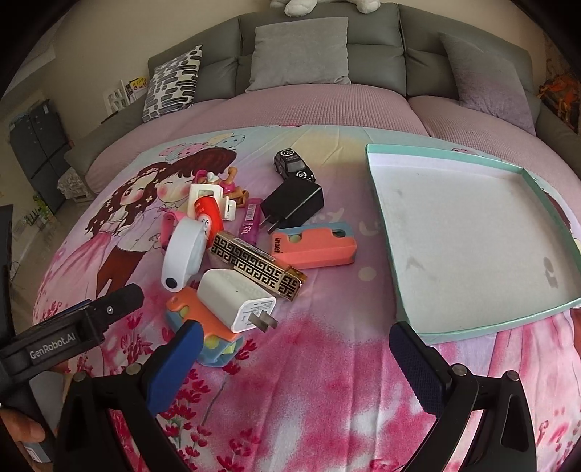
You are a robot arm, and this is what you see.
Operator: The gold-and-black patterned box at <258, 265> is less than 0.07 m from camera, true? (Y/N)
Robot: N
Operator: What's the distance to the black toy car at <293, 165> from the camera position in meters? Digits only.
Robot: 0.245
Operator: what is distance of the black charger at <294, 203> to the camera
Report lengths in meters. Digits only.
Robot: 0.203
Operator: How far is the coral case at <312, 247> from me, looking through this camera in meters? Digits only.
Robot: 0.177
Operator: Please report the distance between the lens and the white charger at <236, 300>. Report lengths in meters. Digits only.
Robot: 0.135
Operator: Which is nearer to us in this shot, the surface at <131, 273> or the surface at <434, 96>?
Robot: surface at <131, 273>
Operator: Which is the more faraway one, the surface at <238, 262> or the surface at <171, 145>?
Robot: surface at <171, 145>
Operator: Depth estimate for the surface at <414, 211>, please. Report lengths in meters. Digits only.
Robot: 0.203
